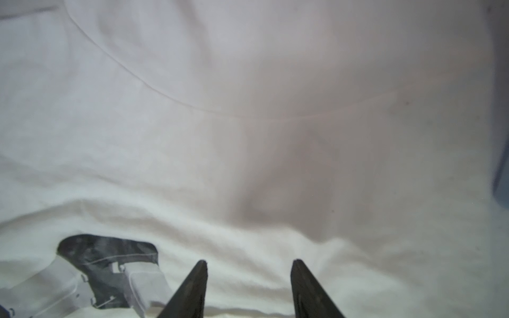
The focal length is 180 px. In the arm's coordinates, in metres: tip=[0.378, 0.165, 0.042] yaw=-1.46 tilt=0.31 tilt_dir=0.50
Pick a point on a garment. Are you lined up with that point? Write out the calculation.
Garment: at (251, 136)
Spot straight below the gripper: (253, 238)
Offset right in the picture ≈ -0.001 m
Offset up in the picture ≈ 0.063 m
Picture right, in the arm's axes = (cos(yaw), sin(yaw)) = (cos(-1.46), sin(-1.46)) = (0.111, -0.994)
Picture up, in the arm's axes = (-sin(yaw), cos(yaw)) = (0.994, 0.111)
Move = offset right × picture right + offset up × picture up = -0.001 × (0.111, -0.994) + 0.063 × (0.994, 0.111) = (0.063, 0.008) m
Goal = tip + move = (0.378, 0.165) + (0.063, 0.008) = (0.441, 0.173) m
Length of the move = √(0.063² + 0.008²) = 0.064 m
Lined up (within 0.02 m)? 0.064 ≥ 0.02, so no
